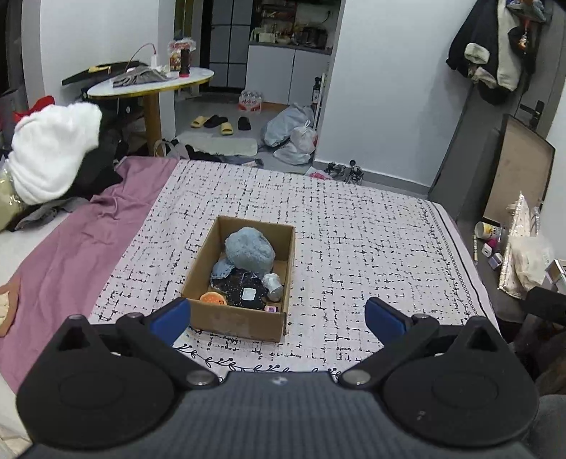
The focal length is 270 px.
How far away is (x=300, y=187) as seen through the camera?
0.787 metres

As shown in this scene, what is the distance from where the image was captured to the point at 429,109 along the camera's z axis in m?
1.398

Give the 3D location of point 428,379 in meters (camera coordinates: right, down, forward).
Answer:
(0.037, 0.038, 0.052)

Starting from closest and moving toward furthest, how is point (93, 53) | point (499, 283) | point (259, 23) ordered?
point (499, 283), point (93, 53), point (259, 23)

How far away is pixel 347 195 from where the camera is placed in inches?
31.03

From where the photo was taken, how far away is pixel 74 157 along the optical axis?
1.850ft

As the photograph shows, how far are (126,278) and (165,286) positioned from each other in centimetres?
10.1

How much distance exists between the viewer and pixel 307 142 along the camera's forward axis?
67.63 inches

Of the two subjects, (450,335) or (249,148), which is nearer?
(450,335)

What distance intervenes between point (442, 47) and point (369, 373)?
1.801 meters

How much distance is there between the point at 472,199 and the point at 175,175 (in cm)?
102.2

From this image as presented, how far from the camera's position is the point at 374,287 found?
53.8 cm

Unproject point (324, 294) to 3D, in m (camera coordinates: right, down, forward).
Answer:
(0.080, 0.124, 0.501)

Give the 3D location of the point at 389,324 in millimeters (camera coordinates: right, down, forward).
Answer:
(47, 41, 105)

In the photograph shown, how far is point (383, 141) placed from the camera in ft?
5.279

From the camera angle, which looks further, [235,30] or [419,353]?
[235,30]

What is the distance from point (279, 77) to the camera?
2.444 meters

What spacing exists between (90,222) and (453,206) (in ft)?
5.942

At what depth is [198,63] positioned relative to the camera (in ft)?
9.012

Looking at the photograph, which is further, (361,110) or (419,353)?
(361,110)

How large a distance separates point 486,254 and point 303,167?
129.2 cm

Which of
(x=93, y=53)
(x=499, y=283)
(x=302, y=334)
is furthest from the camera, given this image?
(x=93, y=53)

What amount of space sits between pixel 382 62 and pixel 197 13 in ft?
8.223
